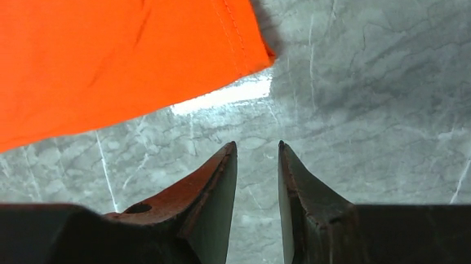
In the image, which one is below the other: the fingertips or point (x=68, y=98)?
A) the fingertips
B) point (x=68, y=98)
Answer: A)
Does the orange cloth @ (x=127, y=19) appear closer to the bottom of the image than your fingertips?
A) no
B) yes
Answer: A)
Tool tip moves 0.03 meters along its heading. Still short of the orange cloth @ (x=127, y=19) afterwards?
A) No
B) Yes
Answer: B)
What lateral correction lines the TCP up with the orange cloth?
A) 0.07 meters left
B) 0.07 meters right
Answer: A)
